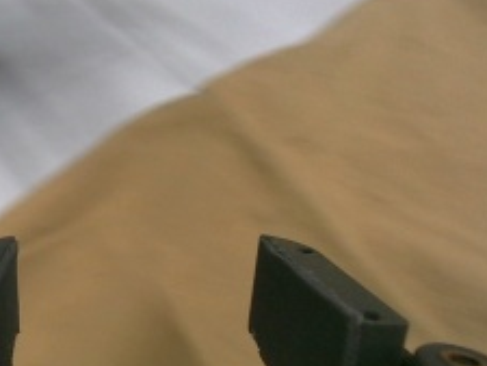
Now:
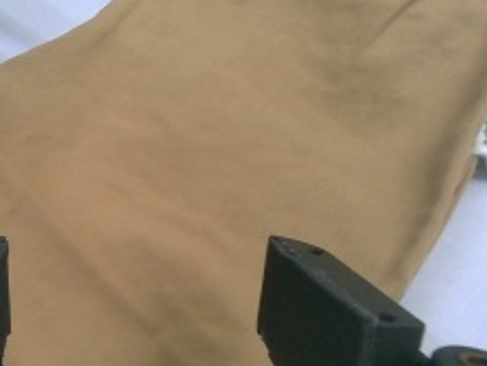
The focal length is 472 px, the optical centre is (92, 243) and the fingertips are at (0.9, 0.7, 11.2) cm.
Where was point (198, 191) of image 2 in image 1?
[473, 210]
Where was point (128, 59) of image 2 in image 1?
[373, 70]
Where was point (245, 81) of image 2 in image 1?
out of view
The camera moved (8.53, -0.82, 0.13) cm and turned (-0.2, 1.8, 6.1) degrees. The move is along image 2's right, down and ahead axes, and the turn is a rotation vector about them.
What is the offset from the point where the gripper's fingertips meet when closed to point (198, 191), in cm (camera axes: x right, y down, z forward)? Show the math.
Same point in image 1: (473, 210)
Lens distortion: small
Without the rotation = (473, 210) rotated by (0.2, -1.8, -6.1) degrees = (444, 171)
Disparity in x = 444 - 198 = 246 px
Pixels from centre = 444 - 92 = 352 px
Depth = (focal length · move right - pixels from centre · move ahead) / disparity = (472 · 8.53 - 352 · 0.13) / 246 = (4026.16 - 45.76) / 246 = 3980.4 / 246 = 16.2 cm
Right of the camera = (x - centre x) · depth / focal length = (198 - 92) · 16.2 / 472 = 3.6 cm
Down from the camera = (y - centre y) · depth / focal length = (191 - 243) · 16.2 / 472 = -1.8 cm
Offset = (right, down, depth) - fingertips = (3.6, -1.8, 16.2) - (0.9, 0.7, 11.2) = (2.7, -2.5, 5.0) cm
Between the fingers? no
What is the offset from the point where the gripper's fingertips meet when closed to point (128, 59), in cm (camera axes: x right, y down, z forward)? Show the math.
Same point in image 1: (373, 70)
Lens distortion: small
Without the rotation = (373, 70) rotated by (0.2, -1.8, -6.1) degrees = (334, 43)
Disparity in x = 334 - 128 = 206 px
Pixels from centre = 334 - 92 = 242 px
Depth = (focal length · move right - pixels from centre · move ahead) / disparity = (472 · 8.53 - 242 · 0.13) / 206 = (4026.16 - 31.46) / 206 = 3994.7 / 206 = 19.4 cm
Right of the camera = (x - centre x) · depth / focal length = (128 - 92) · 19.4 / 472 = 1.5 cm
Down from the camera = (y - centre y) · depth / focal length = (59 - 243) · 19.4 / 472 = -7.6 cm
Offset = (right, down, depth) - fingertips = (1.5, -7.6, 19.4) - (0.9, 0.7, 11.2) = (0.6, -8.3, 8.2) cm
Between the fingers? no
